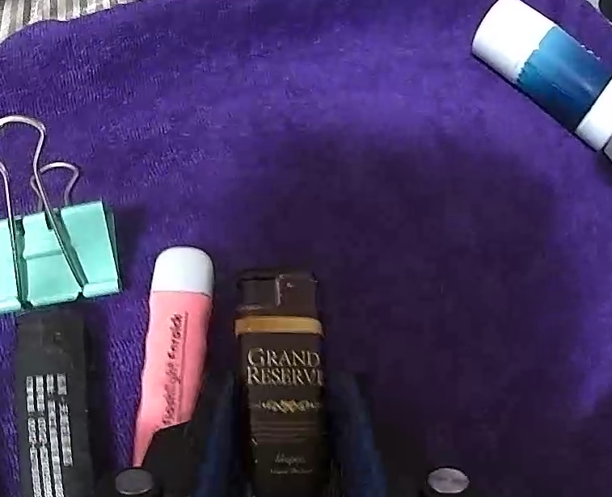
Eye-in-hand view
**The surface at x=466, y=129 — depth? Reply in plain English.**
The distance between the lens and the surface at x=466, y=129 is 18.7 centimeters.

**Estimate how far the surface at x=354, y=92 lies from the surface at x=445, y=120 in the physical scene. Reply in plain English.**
Measured point to point, the surface at x=445, y=120 and the surface at x=354, y=92 are 3.8 centimeters apart.

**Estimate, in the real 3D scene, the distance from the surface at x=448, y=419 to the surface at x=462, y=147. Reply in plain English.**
A string stretched from the surface at x=448, y=419 to the surface at x=462, y=147 would measure 10.4 centimeters.

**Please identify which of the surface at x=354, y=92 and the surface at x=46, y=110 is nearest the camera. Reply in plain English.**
Out of the surface at x=354, y=92 and the surface at x=46, y=110, closest to the camera is the surface at x=46, y=110.

